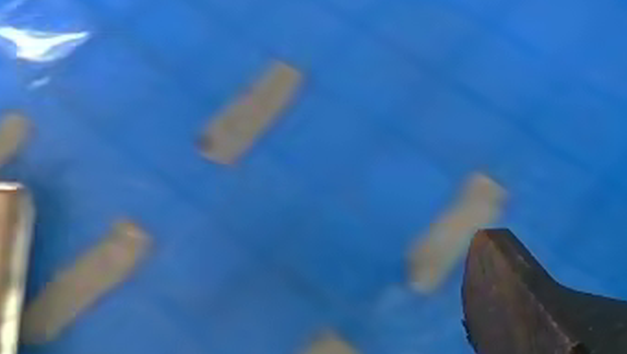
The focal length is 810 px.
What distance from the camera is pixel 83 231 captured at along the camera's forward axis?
219 millimetres

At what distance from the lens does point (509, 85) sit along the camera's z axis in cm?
27.9

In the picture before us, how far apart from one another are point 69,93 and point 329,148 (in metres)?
0.083

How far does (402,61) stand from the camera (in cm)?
27.7

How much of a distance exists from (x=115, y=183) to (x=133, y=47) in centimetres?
5.4

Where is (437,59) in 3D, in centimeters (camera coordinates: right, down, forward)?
(3.9, -3.9, 28.0)

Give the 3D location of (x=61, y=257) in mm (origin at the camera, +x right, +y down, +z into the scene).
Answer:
(-70, 22, 213)

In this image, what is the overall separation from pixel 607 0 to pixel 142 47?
0.166m

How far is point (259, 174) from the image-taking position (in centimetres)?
24.1

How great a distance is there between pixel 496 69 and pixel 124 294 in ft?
0.480

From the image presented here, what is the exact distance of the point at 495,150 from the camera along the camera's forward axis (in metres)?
0.263

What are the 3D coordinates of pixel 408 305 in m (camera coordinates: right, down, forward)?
(0.024, 0.035, 0.226)

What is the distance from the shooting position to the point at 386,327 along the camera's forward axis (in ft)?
0.727

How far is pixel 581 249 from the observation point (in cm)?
24.8

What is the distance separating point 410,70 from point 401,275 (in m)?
0.076

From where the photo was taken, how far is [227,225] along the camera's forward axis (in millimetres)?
230

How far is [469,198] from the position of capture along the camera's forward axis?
0.822ft

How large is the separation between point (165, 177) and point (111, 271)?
1.37 inches
